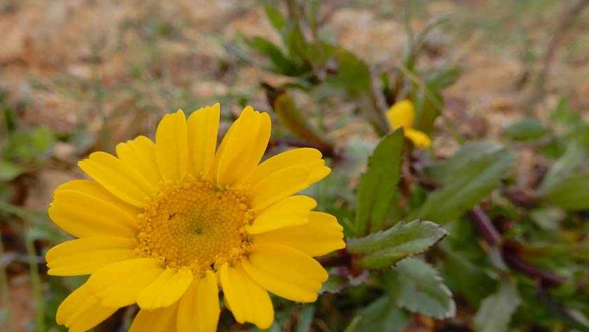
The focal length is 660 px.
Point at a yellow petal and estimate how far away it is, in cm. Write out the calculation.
Position in the image: (308, 235)
Endpoints: (253, 239), (342, 233)
Span in the image = √((342 − 253)² + (239 − 233)²) = 89 px
Actual span ≈ 1.1 cm
Depth = focal length × actual span / span in the image = 660 × 1.1 / 89 = 8.2 cm
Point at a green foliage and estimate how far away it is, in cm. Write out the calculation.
Position in the image: (379, 183)
Endpoints: (360, 235), (395, 130)
Span in the image = √((395 − 360)² + (235 − 130)²) = 111 px
Actual span ≈ 1.7 cm
Depth = focal length × actual span / span in the image = 660 × 1.7 / 111 = 10.1 cm
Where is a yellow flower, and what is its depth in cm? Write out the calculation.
Position in the image: (190, 234)
Endpoints: (58, 310), (328, 171)
Span in the image = √((328 − 58)² + (310 − 171)²) = 304 px
Actual span ≈ 4.0 cm
Depth = focal length × actual span / span in the image = 660 × 4.0 / 304 = 8.7 cm
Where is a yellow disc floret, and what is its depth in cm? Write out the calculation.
Position in the image: (195, 224)
Endpoints: (139, 229), (250, 222)
Span in the image = √((250 − 139)² + (229 − 222)²) = 111 px
Actual span ≈ 1.5 cm
Depth = focal length × actual span / span in the image = 660 × 1.5 / 111 = 8.9 cm
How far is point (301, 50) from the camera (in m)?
0.131
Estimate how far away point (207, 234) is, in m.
0.091
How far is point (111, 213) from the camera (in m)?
0.090
